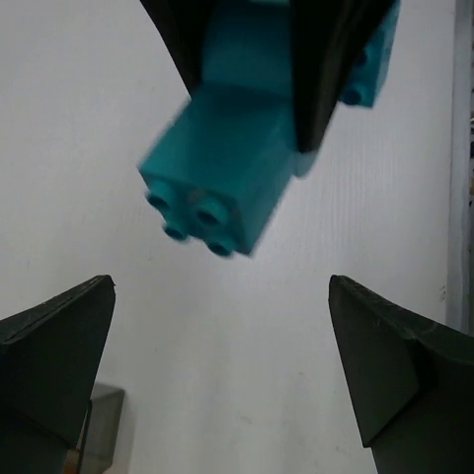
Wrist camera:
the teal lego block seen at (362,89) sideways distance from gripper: 49 millimetres to the right
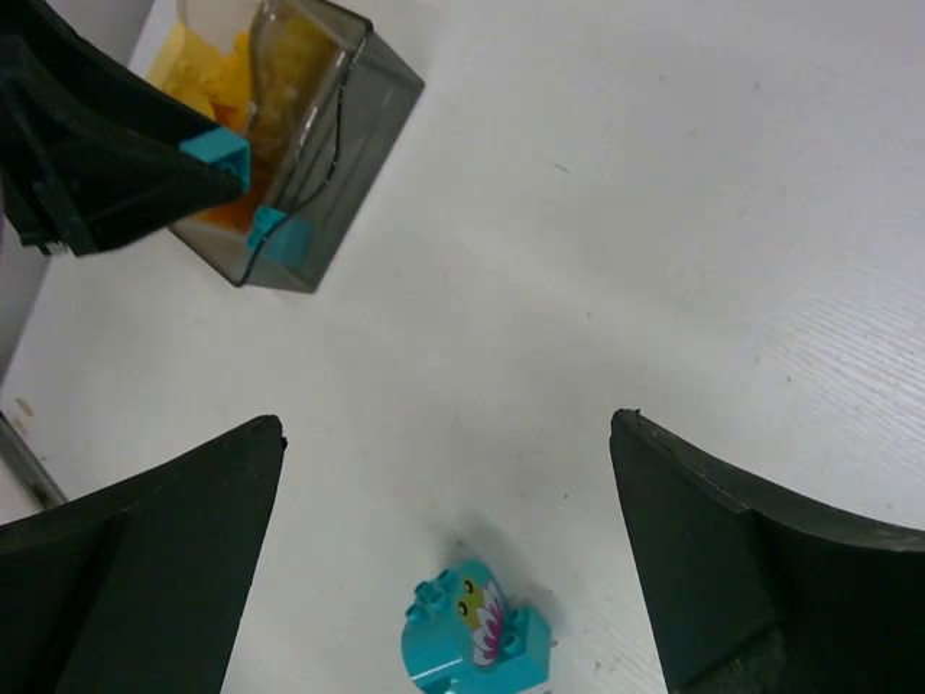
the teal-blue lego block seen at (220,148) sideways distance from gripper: 124 millimetres to the left
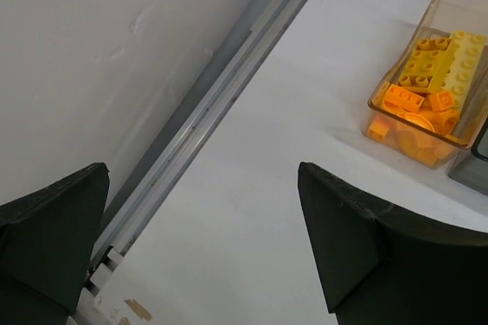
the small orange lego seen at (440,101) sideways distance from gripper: 218 millimetres to the right
